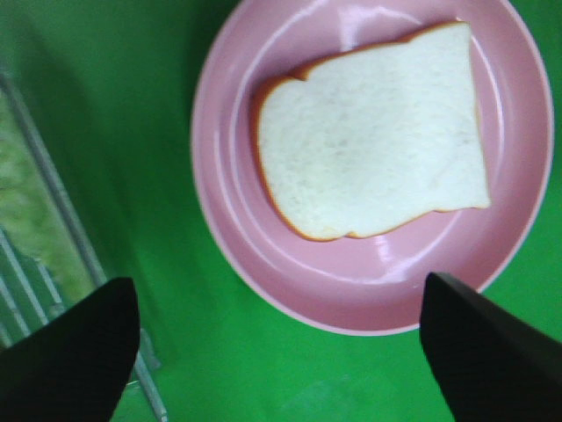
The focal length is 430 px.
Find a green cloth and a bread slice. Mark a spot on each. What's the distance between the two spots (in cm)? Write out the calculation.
Green cloth: at (104, 69), depth ≈ 21.5 cm
Bread slice: at (367, 145), depth ≈ 22.8 cm
Gap across the image ≈ 13.7 cm
Depth gap = 22.8 - 21.5 = 1.3 cm
Straight-line distance = √(gap across the image² + depth gap²) = √(13.7² + 1.3²) = 13.8 cm
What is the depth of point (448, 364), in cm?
10.6
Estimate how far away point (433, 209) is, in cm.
24.9
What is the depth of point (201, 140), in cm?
21.0
